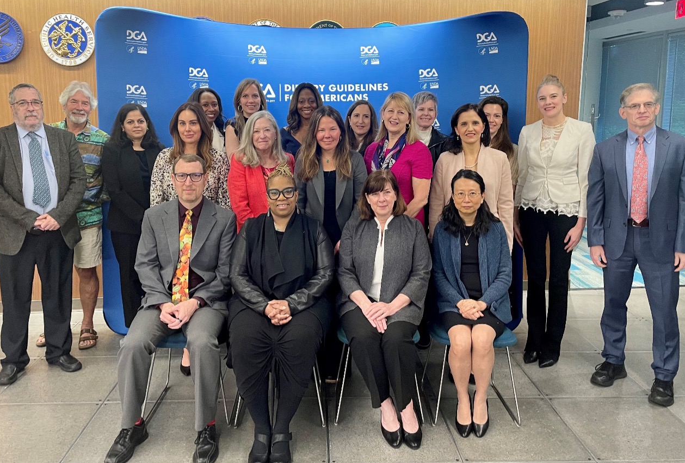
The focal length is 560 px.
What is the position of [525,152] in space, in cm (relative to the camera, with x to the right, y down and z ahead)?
(118, -51, 366)

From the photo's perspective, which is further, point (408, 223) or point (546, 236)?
point (546, 236)

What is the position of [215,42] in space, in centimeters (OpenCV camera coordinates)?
(-93, -138, 407)

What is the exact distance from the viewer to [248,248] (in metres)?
2.97

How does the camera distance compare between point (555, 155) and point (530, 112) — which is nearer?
point (555, 155)

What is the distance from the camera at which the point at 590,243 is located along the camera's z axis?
3416 millimetres

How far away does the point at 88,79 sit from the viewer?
4.42 meters

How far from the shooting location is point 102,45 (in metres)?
3.75

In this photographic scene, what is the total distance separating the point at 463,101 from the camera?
431 cm

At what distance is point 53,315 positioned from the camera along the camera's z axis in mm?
3589

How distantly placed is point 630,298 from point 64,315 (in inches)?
186

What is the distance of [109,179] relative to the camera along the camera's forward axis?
3.58m

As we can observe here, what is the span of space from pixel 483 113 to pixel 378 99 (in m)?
1.19

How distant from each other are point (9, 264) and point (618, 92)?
7.47 metres

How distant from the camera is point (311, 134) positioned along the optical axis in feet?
10.8

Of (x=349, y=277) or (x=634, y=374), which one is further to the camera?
(x=634, y=374)

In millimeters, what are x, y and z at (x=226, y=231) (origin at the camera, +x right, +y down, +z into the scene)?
(-636, 1, 3067)

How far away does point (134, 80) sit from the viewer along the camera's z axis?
385 centimetres

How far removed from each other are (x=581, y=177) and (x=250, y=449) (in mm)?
2492

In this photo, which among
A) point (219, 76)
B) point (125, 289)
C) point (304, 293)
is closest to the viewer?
point (304, 293)

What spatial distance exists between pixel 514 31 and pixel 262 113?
203 cm

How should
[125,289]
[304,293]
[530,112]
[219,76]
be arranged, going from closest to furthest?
[304,293] < [125,289] < [219,76] < [530,112]

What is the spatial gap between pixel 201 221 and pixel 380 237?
0.97 meters
